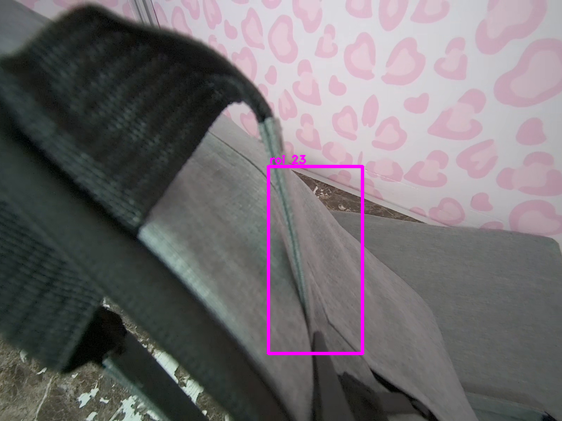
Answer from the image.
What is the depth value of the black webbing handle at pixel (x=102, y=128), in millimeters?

54 mm

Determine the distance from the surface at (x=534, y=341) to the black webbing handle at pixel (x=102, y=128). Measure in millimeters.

487 mm

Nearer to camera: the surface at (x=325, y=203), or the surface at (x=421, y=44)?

the surface at (x=421, y=44)

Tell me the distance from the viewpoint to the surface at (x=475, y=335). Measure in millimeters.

309 mm

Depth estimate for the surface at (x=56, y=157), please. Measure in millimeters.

51 mm

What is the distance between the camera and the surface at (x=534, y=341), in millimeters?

301 mm

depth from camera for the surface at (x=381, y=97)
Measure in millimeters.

409 mm

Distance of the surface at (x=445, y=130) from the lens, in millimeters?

378 mm

